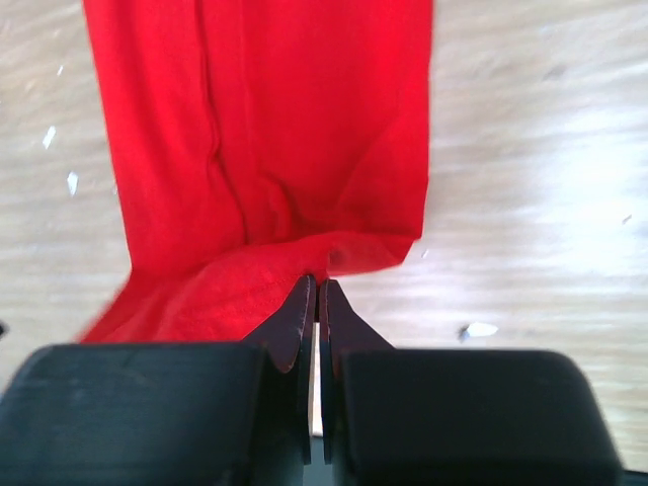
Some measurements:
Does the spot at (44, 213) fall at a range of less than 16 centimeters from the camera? no
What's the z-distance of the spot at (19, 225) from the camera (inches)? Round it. around 15 inches
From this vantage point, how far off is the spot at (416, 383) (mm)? around 33 millimeters
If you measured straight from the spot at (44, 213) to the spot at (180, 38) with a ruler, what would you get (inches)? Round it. around 8 inches
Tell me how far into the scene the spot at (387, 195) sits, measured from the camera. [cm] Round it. around 25 centimeters
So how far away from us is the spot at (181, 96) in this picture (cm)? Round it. around 28 centimeters
